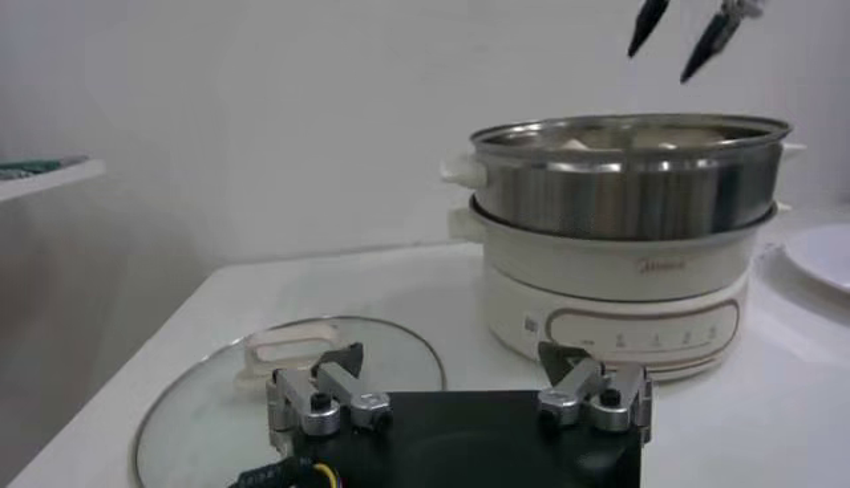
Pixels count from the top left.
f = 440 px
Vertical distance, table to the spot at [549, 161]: 211mm
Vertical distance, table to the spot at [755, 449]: 0mm
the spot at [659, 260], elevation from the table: 130mm
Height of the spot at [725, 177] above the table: 195mm
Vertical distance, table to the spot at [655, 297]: 96mm
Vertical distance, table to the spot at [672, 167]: 206mm
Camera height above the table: 279mm
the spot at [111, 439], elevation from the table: 0mm
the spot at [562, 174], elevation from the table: 201mm
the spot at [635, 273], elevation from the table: 118mm
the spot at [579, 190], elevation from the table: 188mm
